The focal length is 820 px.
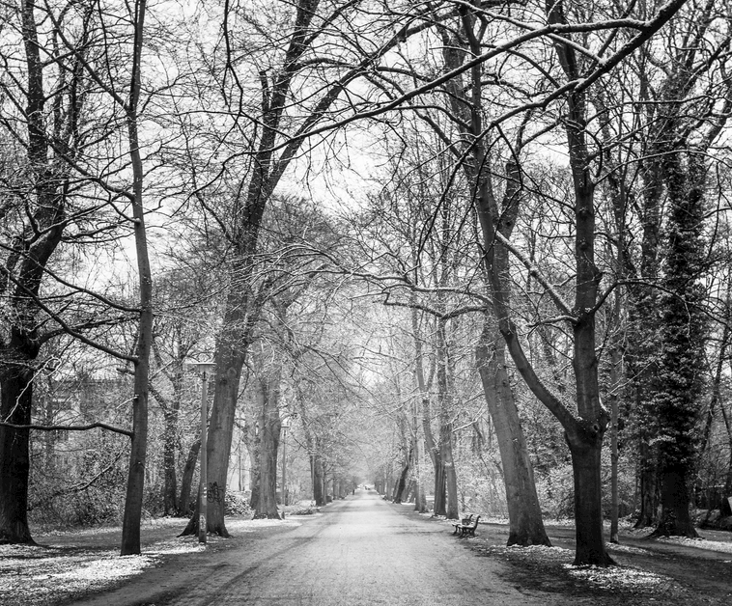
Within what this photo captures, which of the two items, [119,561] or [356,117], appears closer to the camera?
[356,117]

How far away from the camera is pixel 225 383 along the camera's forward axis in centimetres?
2234

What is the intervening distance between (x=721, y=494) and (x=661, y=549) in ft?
40.9

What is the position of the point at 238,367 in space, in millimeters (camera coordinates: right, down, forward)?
(-3530, 1775, 22505)

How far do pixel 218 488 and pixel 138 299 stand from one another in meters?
6.33

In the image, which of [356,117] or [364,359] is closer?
[356,117]

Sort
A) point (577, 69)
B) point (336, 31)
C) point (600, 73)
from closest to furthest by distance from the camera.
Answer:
point (600, 73) < point (336, 31) < point (577, 69)

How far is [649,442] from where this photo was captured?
2411 cm

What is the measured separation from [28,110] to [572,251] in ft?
36.3

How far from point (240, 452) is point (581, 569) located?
144ft

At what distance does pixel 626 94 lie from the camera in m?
13.0

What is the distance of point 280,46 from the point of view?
22.4 ft

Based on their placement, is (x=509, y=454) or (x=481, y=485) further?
(x=481, y=485)

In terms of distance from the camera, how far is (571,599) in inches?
419

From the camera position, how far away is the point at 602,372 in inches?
951

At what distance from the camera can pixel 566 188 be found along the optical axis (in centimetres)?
1699

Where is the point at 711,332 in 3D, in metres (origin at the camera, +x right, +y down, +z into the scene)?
(11.68, 1.00, 27.54)

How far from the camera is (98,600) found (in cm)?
1052

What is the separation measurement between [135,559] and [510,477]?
887cm

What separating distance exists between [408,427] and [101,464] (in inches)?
911

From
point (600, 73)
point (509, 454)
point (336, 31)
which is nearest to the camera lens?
point (600, 73)

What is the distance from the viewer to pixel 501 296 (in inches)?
592

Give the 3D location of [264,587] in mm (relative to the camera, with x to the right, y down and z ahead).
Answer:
(-1497, 4182, 11937)
